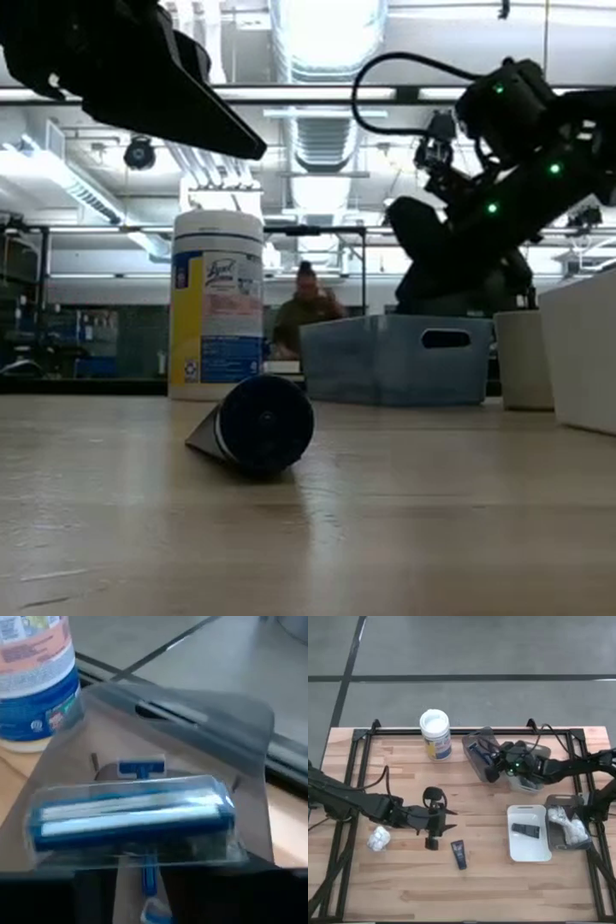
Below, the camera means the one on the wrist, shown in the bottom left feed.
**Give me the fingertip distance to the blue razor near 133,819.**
2.3 in

